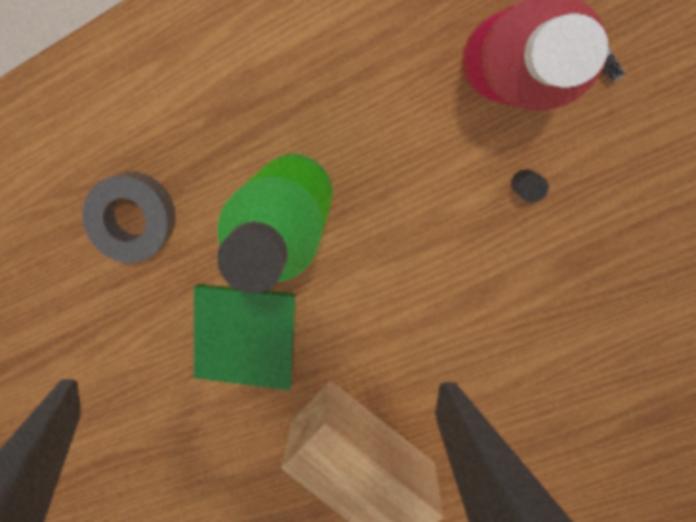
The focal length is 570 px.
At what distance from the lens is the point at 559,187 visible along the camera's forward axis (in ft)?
1.276

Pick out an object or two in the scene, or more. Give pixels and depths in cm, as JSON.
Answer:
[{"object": "block", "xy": [363, 469], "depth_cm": 39.7}, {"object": "bottle", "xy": [273, 223], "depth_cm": 26.5}, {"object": "cap", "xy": [529, 185], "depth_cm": 37.0}, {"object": "tile", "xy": [243, 336], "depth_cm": 42.3}]

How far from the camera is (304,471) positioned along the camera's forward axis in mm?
400

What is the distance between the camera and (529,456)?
0.452m

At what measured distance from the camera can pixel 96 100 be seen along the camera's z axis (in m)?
0.377

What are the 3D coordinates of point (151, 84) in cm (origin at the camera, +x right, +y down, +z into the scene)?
(-13.8, -12.3, 37.3)

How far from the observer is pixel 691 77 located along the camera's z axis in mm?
366

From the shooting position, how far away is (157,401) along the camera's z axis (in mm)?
452

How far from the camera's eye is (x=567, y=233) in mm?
398

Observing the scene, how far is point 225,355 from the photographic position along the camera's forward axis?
0.428 m
